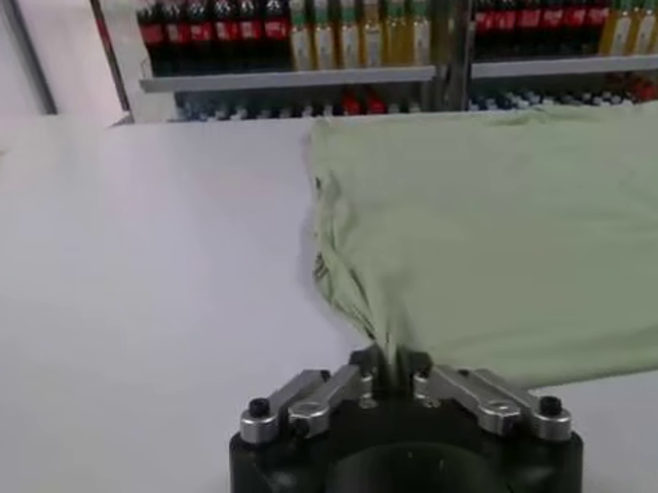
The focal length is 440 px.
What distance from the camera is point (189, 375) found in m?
0.232

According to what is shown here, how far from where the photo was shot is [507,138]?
1.656 feet

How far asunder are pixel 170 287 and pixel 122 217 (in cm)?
12.4

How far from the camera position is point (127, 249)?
0.342 meters

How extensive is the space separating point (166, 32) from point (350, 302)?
1.324 metres

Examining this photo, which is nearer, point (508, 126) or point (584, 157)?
point (584, 157)

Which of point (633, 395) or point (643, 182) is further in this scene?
point (643, 182)

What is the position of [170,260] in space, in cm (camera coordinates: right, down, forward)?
(-11.3, 1.0, 32.6)

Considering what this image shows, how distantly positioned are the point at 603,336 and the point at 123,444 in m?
0.252

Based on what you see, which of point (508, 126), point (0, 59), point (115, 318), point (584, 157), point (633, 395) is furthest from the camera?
point (0, 59)

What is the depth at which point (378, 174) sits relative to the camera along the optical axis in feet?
1.392

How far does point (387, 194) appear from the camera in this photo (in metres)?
0.387

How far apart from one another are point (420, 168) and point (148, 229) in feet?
0.832

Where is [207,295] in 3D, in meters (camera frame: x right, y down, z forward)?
(-0.077, 0.031, 0.288)

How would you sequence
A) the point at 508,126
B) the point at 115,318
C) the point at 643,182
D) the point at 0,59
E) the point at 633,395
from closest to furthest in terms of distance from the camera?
the point at 633,395, the point at 115,318, the point at 643,182, the point at 508,126, the point at 0,59

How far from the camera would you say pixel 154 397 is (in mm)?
221

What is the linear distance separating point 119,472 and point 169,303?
0.367 ft

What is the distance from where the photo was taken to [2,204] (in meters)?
0.423

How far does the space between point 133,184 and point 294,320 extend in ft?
0.896

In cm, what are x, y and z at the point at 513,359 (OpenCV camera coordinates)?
(10.1, 6.2, 23.3)

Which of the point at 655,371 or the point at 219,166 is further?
the point at 219,166

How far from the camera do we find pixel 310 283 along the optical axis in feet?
0.959

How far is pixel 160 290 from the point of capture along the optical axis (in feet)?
0.973
